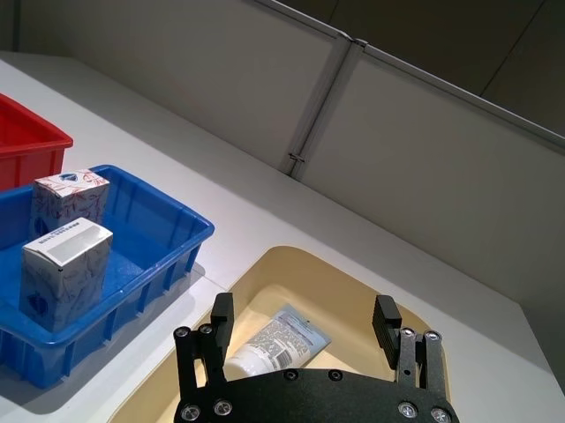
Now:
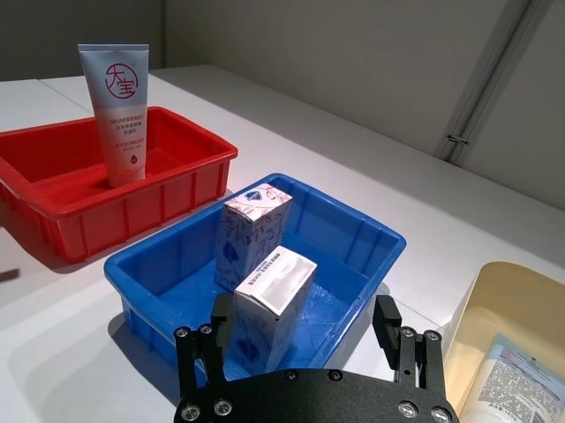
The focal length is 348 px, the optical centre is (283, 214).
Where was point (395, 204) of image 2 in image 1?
[230, 204]
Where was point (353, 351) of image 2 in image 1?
[155, 315]
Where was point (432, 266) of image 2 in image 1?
[249, 255]
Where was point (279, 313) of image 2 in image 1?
[62, 264]
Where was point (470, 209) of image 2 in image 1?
[295, 213]
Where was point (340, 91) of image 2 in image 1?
[201, 104]
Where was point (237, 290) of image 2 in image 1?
[26, 247]
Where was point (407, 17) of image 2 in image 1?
[257, 49]
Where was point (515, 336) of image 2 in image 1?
[299, 306]
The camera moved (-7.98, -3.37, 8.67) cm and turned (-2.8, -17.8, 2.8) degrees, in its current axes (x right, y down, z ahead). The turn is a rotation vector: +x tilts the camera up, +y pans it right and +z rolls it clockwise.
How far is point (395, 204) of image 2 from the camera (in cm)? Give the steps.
In image 1: (230, 204)
Lens distortion: small
Corrected for the turn = (230, 204) rotated by (2.8, 17.8, -2.8) degrees = (338, 187)
Disparity in x = 338 - 395 = -57 px
Pixels from centre = 338 - 283 = 55 px
Depth = (focal length * move right - pixels from centre * move ahead) / disparity = (348 * (-7.98) - 55 * 8.67) / (-57) = (-2777.04 - 476.85) / (-57) = -3253.89 / (-57) = 57.1 cm
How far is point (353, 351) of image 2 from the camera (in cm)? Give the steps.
In image 1: (155, 315)
Lens distortion: small
Corrected for the turn = (155, 315) rotated by (2.8, 17.8, -2.8) degrees = (273, 295)
Disparity in x = 273 - 353 = -80 px
Pixels from centre = 273 - 283 = -10 px
Depth = (focal length * move right - pixels from centre * move ahead) / disparity = (348 * (-7.98) - (-10) * 8.67) / (-80) = (-2777.04 - (-86.7)) / (-80) = -2690.34 / (-80) = 33.6 cm
